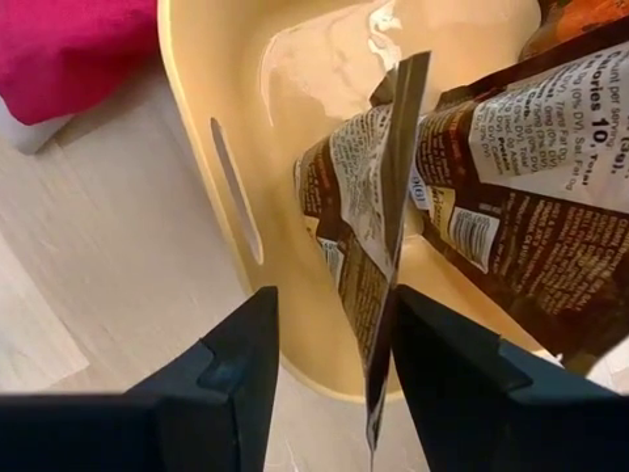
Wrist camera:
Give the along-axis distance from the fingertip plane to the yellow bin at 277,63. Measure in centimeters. Around 9.9 cm
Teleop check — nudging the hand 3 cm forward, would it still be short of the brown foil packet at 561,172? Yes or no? No
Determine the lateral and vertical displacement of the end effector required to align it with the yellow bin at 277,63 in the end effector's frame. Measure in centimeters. 1.6 cm left, then 6.1 cm up
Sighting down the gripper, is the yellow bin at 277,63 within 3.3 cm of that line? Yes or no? No
